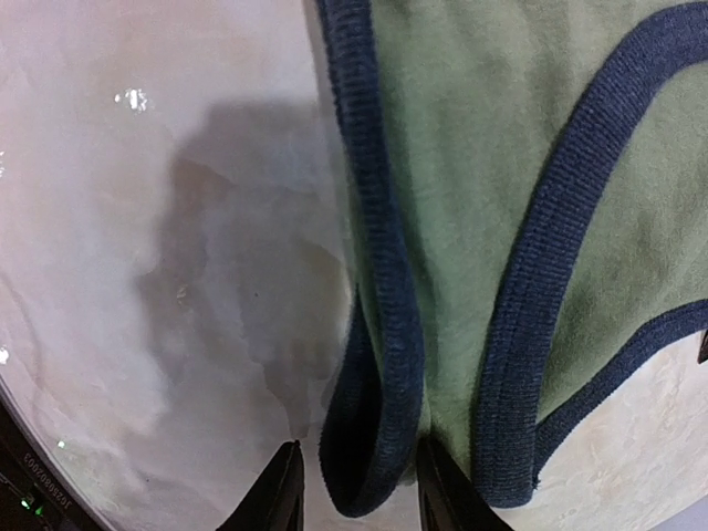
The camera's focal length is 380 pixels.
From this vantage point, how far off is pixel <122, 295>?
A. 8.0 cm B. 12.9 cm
A.
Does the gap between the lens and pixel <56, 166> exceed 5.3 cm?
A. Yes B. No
A.
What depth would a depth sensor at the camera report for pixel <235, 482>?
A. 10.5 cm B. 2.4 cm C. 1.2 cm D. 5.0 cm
A.
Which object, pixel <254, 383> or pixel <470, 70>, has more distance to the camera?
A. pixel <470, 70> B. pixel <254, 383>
B.
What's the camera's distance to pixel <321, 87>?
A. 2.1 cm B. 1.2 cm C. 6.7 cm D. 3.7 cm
C.
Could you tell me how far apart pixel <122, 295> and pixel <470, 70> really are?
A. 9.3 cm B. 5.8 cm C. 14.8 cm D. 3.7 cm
A.
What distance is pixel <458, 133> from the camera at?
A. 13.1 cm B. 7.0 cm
B.
